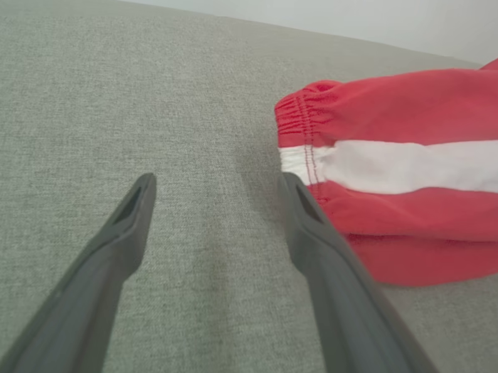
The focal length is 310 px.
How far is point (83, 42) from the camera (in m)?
0.243
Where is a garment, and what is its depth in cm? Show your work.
Position in the image: (448, 160)
Endpoints: (433, 70), (465, 279)
Apparent span = sqrt((465 - 433)**2 + (279 - 70)**2) = 211 px
Actual span ~ 12.0 cm
Distance = focal length * actual span / apparent span = 310 * 12.0 / 211 = 17.6 cm
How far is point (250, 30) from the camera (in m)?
0.358
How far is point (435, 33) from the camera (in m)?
0.667
